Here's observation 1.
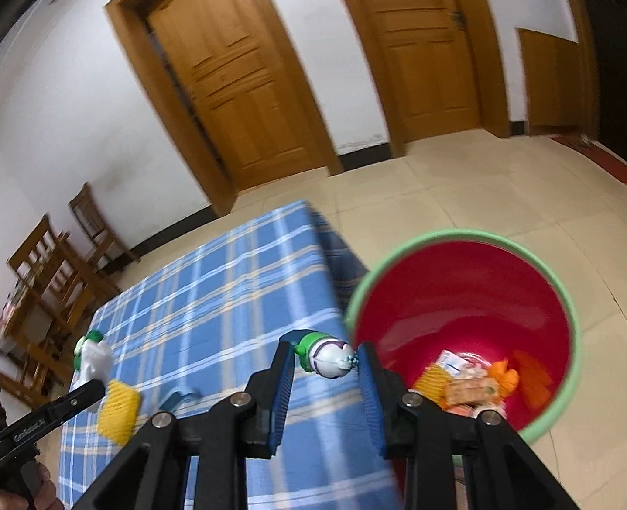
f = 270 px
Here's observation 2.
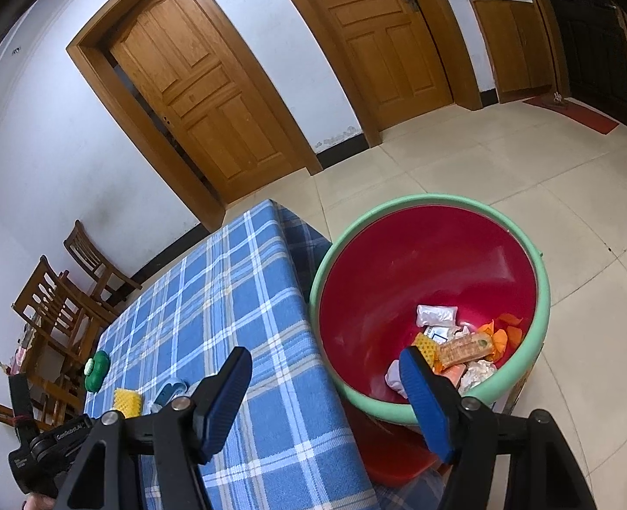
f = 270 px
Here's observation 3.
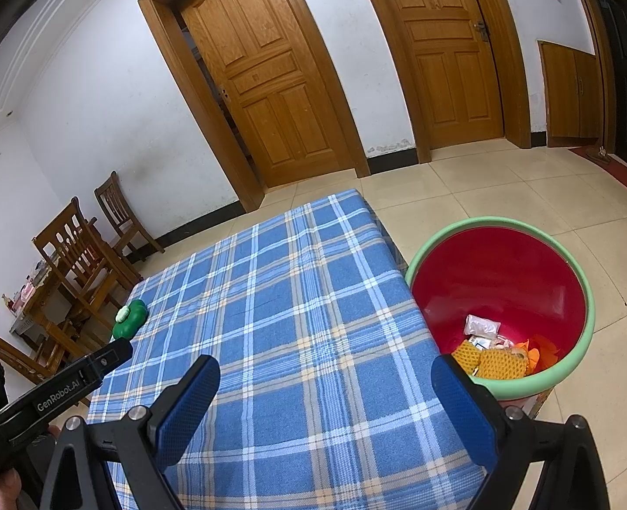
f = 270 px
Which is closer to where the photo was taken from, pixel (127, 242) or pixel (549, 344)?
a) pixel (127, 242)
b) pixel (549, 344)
b
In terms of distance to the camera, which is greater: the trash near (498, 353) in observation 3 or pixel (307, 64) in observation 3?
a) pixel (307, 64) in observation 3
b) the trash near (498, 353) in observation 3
a
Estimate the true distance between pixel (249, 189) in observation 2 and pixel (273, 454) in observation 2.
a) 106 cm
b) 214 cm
b
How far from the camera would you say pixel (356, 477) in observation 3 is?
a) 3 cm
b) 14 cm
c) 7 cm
b
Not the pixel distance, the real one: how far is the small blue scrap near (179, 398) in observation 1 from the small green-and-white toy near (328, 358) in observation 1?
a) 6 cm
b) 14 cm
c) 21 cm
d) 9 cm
c
